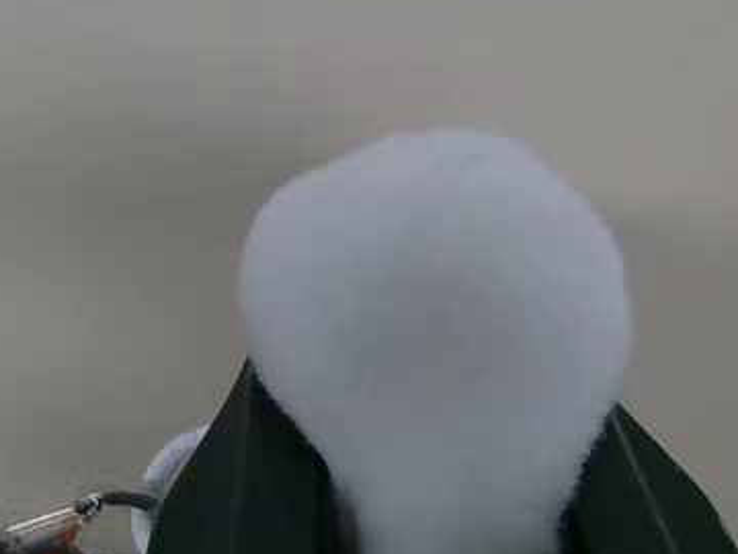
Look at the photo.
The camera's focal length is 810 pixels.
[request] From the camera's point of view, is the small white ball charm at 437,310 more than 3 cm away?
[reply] yes
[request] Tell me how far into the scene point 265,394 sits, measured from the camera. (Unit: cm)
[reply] 7.2
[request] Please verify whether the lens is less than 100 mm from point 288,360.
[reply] yes
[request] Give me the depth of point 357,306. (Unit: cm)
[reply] 6.8
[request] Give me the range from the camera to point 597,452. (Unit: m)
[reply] 0.068
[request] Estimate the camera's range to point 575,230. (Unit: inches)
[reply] 2.8
